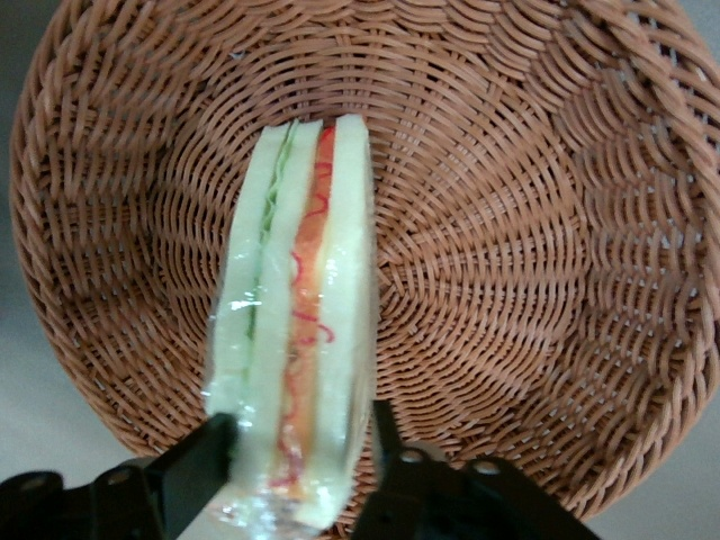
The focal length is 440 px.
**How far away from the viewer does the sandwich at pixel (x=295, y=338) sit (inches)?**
Around 5.5 inches.

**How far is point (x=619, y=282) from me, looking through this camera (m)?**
Roughly 0.183 meters from the viewpoint.

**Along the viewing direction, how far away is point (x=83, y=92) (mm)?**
The camera is 170 millimeters from point (x=83, y=92).

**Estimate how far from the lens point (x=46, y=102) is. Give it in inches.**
Estimated at 6.5 inches.

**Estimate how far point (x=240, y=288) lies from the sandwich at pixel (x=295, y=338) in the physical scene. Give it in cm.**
I get 2.7 centimeters.

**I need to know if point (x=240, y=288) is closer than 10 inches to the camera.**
Yes.

